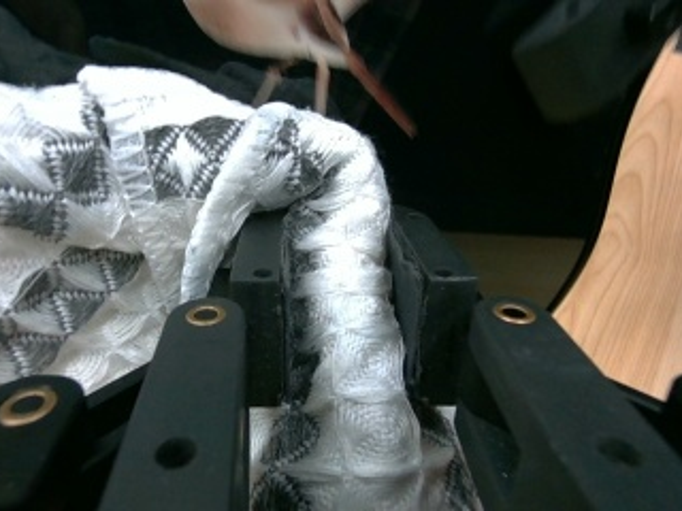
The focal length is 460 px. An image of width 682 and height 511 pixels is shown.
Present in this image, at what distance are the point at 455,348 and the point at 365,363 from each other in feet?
0.05

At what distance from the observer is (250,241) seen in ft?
0.29

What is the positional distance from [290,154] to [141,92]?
1.28 inches

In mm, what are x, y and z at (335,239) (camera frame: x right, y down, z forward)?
(-1, -3, 95)

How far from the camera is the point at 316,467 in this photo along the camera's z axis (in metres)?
0.08

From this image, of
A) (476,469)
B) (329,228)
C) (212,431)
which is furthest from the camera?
(329,228)

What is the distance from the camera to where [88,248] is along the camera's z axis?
0.306 feet

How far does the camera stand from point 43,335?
0.312ft

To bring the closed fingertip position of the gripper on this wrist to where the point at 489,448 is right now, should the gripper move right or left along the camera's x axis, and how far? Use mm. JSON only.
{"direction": "right", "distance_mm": 27}

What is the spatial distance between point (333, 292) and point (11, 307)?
0.07 metres

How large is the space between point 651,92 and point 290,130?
316mm

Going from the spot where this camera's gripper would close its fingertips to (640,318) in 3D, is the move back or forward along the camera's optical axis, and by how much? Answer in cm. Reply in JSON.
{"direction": "forward", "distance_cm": 10.9}

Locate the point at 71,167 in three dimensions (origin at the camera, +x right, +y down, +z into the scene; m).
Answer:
(-0.052, -0.017, 0.085)

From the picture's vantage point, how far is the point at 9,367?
0.305 feet

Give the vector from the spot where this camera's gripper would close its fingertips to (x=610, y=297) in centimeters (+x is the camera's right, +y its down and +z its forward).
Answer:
(12.8, 2.4, 11.6)

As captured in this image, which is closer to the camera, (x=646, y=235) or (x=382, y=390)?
(x=382, y=390)

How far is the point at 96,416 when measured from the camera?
0.06 metres

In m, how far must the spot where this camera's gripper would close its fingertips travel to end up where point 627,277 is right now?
0.19

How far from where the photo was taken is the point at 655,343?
0.21 m

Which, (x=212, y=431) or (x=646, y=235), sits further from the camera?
(x=646, y=235)

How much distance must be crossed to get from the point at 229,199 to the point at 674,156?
288 mm

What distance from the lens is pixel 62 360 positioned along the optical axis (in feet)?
0.32

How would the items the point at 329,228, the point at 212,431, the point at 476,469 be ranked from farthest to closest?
the point at 329,228, the point at 476,469, the point at 212,431

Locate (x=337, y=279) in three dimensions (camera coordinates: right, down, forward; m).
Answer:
(-0.001, 0.005, 0.091)

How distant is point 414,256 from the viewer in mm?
88

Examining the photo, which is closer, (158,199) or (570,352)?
(570,352)

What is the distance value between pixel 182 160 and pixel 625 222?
239 mm
